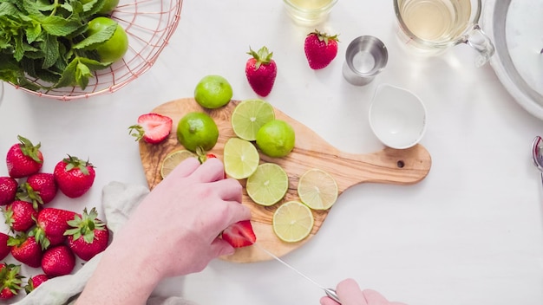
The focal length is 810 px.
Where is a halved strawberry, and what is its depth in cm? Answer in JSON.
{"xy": [152, 127], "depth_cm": 92.1}
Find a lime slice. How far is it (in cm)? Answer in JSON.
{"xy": [267, 184], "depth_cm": 92.5}
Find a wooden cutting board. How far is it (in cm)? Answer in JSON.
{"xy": [293, 165], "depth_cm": 93.9}
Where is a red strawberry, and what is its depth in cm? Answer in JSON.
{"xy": [88, 235], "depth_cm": 90.1}
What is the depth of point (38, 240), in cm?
90.2
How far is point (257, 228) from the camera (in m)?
0.924
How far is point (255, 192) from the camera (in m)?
0.924
